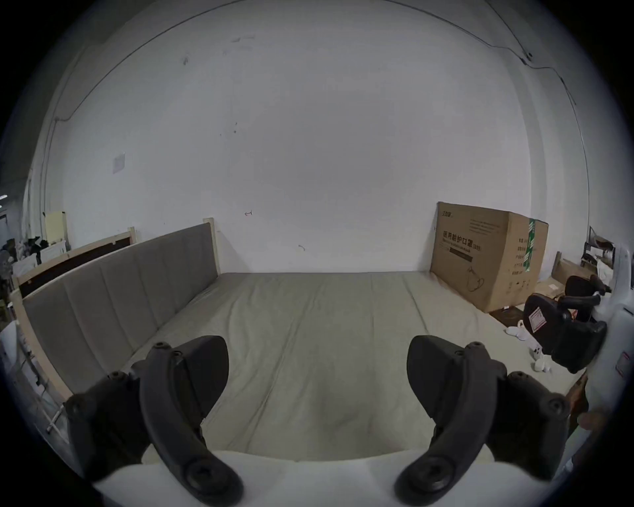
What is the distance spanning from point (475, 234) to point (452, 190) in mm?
470

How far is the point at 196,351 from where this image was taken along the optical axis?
6.4cm

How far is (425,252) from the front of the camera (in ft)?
3.890

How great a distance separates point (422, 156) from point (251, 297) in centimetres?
133.1

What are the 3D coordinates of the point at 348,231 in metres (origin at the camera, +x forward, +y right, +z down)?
(1.146, 0.193, -0.141)

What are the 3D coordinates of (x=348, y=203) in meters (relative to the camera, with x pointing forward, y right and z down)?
(1.096, 0.186, -0.309)

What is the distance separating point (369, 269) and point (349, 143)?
81.6cm

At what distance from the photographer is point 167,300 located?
64.1 cm

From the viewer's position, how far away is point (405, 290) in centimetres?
93.4

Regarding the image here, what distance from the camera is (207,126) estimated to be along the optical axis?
92.7 centimetres

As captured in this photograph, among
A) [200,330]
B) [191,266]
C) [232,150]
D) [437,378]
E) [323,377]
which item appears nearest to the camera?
[437,378]

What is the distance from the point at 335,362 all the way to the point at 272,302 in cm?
44.0

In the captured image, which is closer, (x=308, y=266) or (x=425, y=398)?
(x=425, y=398)

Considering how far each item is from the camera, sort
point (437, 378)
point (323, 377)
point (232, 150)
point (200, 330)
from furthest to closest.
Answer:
point (232, 150), point (200, 330), point (323, 377), point (437, 378)

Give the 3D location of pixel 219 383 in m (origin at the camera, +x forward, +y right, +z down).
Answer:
(0.071, -0.049, 0.064)

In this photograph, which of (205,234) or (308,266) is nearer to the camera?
(205,234)

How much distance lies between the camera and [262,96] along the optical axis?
884mm

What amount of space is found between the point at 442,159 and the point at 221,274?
5.594 feet

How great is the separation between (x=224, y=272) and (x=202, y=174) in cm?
69.3

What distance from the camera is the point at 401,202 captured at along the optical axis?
1.092 metres

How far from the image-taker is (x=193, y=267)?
866mm

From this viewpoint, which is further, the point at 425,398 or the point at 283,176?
the point at 283,176

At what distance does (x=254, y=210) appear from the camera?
1.104 metres
